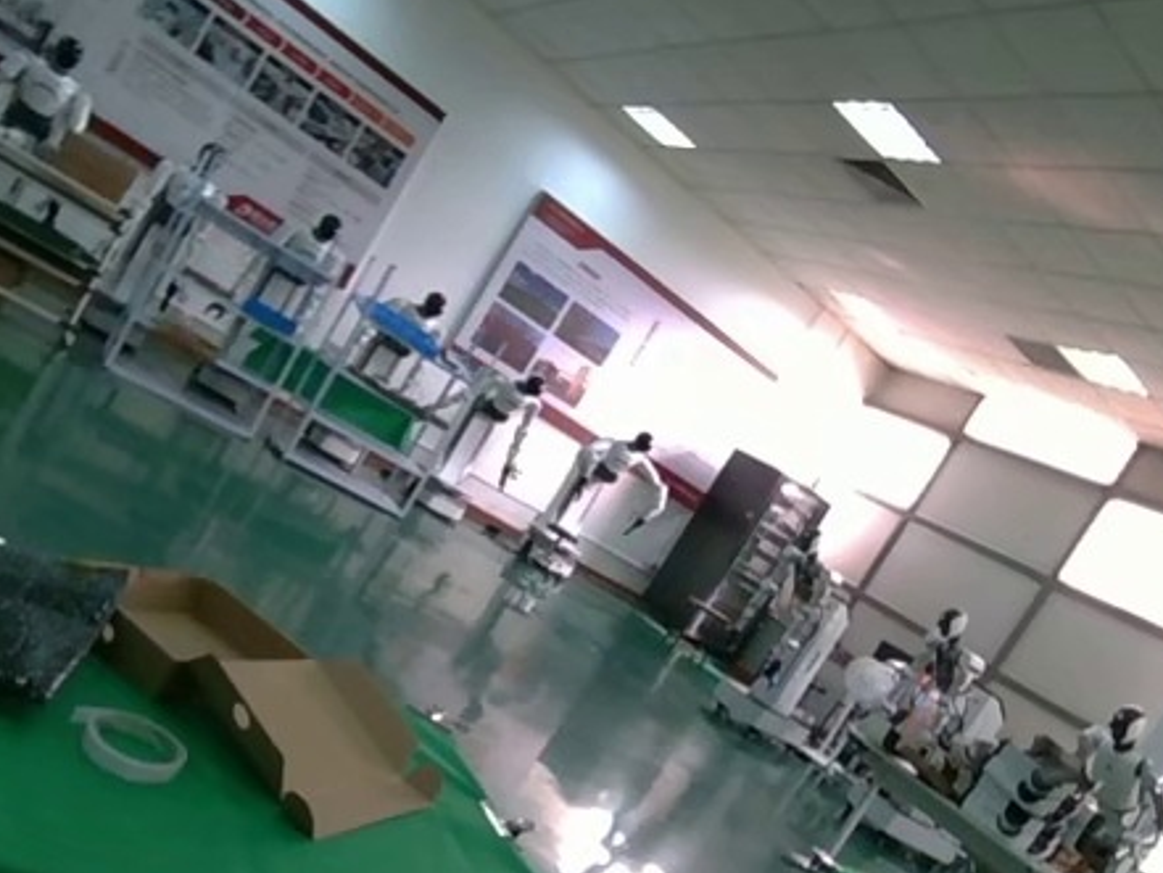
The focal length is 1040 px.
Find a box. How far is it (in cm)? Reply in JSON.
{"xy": [328, 742], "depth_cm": 107.9}
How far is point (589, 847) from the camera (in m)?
3.793
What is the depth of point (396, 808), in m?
1.104
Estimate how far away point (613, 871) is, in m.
3.715
